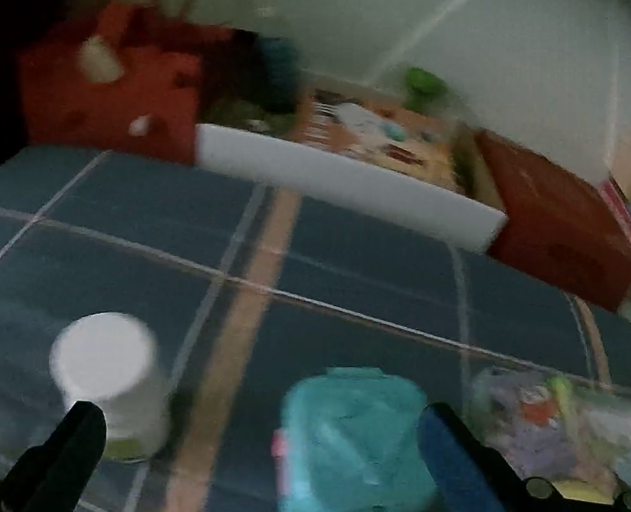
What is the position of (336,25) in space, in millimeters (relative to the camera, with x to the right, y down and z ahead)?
(51, -410, 615)

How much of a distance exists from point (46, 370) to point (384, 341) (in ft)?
0.899

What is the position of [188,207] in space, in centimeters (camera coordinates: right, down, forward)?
(-12.8, -5.1, 38.4)

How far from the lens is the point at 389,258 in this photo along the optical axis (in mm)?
410

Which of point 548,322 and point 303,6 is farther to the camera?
point 303,6

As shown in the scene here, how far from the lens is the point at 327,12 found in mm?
598

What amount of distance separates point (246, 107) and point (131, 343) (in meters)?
0.428

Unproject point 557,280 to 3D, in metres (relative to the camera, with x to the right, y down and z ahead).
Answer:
(0.405, 0.029, 0.565)

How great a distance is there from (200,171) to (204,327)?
216 mm

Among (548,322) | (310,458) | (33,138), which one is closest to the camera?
(310,458)

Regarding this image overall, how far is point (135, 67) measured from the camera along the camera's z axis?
1.351ft

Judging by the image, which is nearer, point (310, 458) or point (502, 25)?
point (310, 458)

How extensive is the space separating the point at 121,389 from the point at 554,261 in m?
0.624

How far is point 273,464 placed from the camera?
235 millimetres

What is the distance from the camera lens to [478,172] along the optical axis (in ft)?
1.944

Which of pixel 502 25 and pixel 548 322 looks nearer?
pixel 548 322

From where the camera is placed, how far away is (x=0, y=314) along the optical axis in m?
0.240

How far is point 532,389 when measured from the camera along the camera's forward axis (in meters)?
0.269

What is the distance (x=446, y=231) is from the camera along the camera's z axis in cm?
49.7

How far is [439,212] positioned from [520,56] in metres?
0.413

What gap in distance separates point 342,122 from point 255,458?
1.503 feet

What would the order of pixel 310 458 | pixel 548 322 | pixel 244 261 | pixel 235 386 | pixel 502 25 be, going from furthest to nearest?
pixel 502 25, pixel 548 322, pixel 244 261, pixel 235 386, pixel 310 458

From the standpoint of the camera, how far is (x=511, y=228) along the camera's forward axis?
53.5 centimetres
